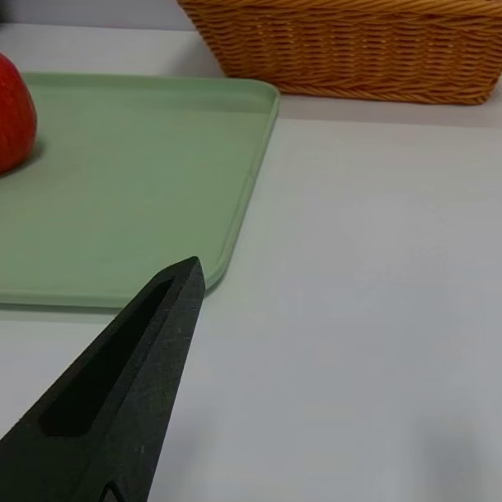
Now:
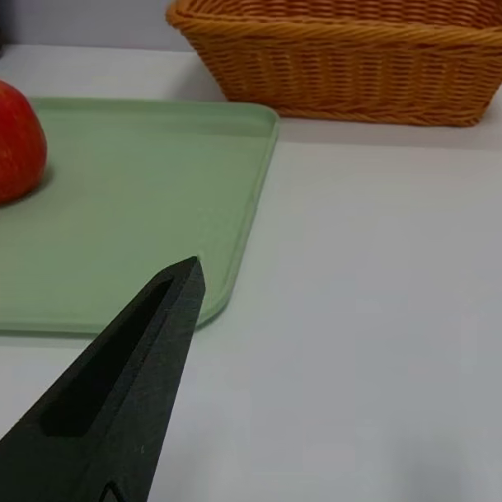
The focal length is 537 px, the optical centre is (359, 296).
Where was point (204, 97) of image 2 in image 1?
[202, 74]
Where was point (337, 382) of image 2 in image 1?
[338, 360]
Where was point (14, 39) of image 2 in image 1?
[8, 18]
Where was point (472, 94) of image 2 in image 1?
[480, 70]
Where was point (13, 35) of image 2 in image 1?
[8, 13]
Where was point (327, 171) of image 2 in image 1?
[329, 147]
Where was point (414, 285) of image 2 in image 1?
[419, 262]
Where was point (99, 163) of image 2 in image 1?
[92, 138]
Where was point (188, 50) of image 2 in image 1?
[188, 28]
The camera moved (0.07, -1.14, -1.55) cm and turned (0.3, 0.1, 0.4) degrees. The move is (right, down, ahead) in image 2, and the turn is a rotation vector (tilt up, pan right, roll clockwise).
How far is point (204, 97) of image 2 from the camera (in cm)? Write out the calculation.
In image 1: (202, 74)
Lens distortion: small
Corrected for the turn = (202, 74) rotated by (-0.3, -0.1, -0.4) degrees = (200, 78)
Parallax in y = 78 - 97 = -19 px
Pixels from centre = 78 - 296 = -218 px
Depth = (focal length · move down - pixels from centre · move ahead) / parallax = (537 · (-1.14) - (-218) · (-1.55)) / (-19) = (-612.18 - 337.9) / (-19) = -950.08 / (-19) = 50.0 cm
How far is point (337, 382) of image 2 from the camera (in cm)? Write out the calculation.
In image 1: (338, 360)
Lens distortion: small
Corrected for the turn = (338, 360) rotated by (-0.3, -0.1, -0.4) degrees = (338, 363)
Parallax in y = 363 - 382 = -19 px
Pixels from centre = 363 - 296 = 67 px
Depth = (focal length · move down - pixels from centre · move ahead) / parallax = (537 · (-1.14) - 67 · (-1.55)) / (-19) = (-612.18 - (-103.85)) / (-19) = -508.33 / (-19) = 26.8 cm
